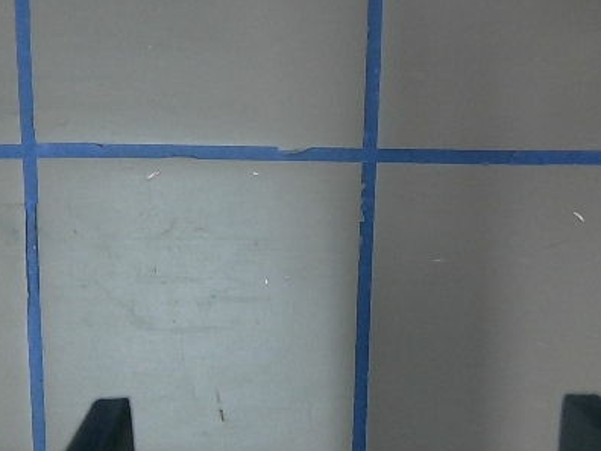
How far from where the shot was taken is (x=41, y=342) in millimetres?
520

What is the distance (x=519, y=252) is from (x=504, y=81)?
120mm

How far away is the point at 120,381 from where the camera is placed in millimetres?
523

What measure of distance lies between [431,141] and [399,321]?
5.11 inches

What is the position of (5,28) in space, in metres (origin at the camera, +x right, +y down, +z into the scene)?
(-0.203, -0.136, 0.489)

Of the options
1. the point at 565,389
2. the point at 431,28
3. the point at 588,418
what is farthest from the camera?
the point at 565,389

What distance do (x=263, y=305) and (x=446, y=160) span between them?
0.166m

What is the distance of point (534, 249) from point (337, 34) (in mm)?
204

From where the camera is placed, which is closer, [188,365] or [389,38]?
[389,38]

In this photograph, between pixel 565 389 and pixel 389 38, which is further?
pixel 565 389

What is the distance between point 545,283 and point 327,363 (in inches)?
6.56

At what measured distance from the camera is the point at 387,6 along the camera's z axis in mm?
482

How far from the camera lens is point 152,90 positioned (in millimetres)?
493

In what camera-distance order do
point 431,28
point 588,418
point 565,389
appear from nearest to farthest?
point 588,418 → point 431,28 → point 565,389

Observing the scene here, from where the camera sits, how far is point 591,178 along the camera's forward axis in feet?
1.625

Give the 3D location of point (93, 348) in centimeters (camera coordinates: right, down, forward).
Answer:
(-15.3, 9.1, 52.0)

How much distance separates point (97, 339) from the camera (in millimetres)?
519

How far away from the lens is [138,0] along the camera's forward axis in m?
0.485

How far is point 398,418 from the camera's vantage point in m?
0.523

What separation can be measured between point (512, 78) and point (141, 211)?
0.897 ft

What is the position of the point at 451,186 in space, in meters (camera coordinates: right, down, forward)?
(0.106, -0.028, 0.498)

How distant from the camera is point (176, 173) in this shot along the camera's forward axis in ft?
1.643
